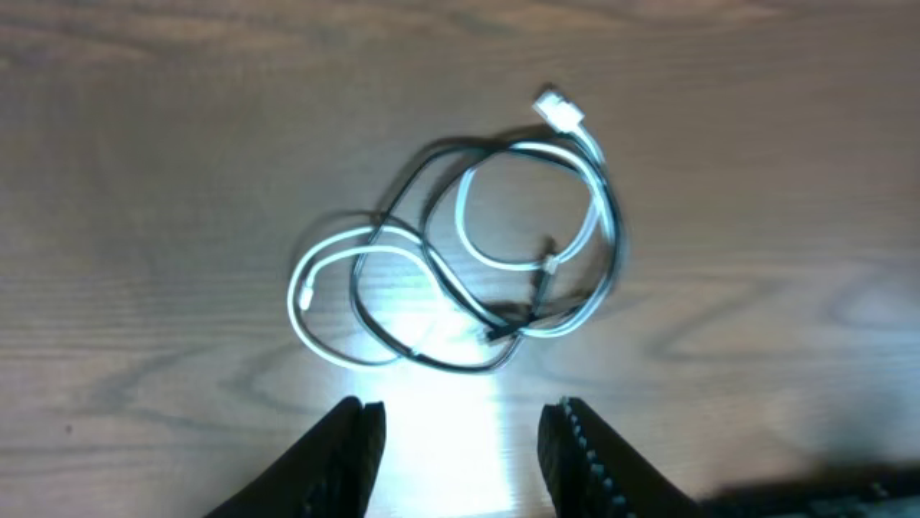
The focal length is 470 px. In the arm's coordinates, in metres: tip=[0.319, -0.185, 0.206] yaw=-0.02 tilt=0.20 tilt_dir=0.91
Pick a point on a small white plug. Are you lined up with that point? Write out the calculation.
Small white plug: at (554, 107)
Spot straight below the gripper: (421, 213)
Gap right in the picture ~ 0.082 m
Gap up in the picture ~ 0.067 m
Picture right, in the arm's axes = (cos(yaw), sin(yaw)) = (cos(-0.02), sin(-0.02)) = (1.000, -0.020)
Picture up, in the arm's axes = (-sin(yaw), cos(yaw)) = (0.020, 1.000)
Move = gap right * picture right + gap up * picture up = 0.082 * (1.000, -0.020) + 0.067 * (0.020, 1.000) = (0.083, 0.065) m
New position = tip + move = (0.319, -0.185) + (0.083, 0.065) = (0.402, -0.120) m
Length of the move = sqrt(0.083**2 + 0.065**2) = 0.105 m
Lined up (within 0.02 m)? 0.105 >= 0.02, so no
